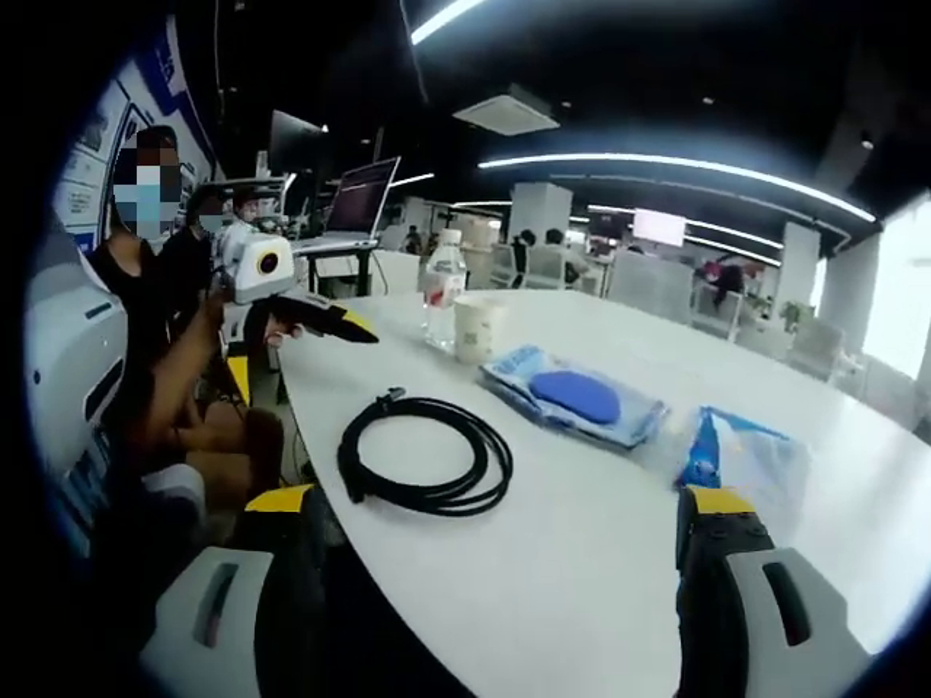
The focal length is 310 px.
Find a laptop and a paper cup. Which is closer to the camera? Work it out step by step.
Laptop: pixel (360, 197), depth ≈ 76.6 cm
Paper cup: pixel (480, 316), depth ≈ 39.2 cm
Depths: 39.2 < 76.6
Answer: paper cup
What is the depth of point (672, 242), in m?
2.867
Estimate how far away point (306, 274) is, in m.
1.542
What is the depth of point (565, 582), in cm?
14.0
